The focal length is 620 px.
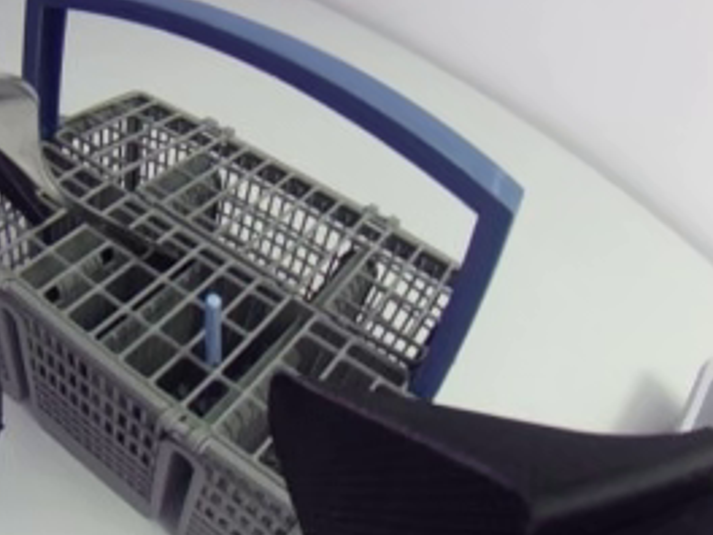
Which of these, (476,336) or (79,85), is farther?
(79,85)

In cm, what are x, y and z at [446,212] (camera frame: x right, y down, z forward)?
(8.0, -4.6, 53.2)

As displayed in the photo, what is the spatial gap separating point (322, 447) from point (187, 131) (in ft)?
0.84

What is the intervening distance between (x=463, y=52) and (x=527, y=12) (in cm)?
10.9

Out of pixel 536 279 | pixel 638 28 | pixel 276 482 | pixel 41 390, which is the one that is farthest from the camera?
pixel 638 28

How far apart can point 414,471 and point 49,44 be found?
0.806 feet

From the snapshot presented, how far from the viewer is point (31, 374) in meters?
0.25

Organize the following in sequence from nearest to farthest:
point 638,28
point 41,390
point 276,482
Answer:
point 276,482
point 41,390
point 638,28

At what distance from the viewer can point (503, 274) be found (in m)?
0.49

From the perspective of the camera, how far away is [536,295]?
0.49 m

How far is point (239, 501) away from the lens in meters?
0.20

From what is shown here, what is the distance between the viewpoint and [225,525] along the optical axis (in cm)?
22.5

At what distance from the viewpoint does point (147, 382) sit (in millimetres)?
199

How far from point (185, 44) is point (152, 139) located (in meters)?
0.38

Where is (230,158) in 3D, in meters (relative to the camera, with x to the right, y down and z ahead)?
(-0.063, -0.056, 0.305)

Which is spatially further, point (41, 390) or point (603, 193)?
point (603, 193)

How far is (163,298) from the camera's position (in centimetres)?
22.8

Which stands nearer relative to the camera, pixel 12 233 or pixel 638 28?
pixel 12 233

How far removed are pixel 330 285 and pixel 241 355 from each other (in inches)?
2.15

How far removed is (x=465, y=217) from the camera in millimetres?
536

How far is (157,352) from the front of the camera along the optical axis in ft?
0.71

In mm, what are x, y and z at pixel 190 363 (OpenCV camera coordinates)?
(-59, 35, 217)

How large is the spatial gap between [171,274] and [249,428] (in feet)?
0.23
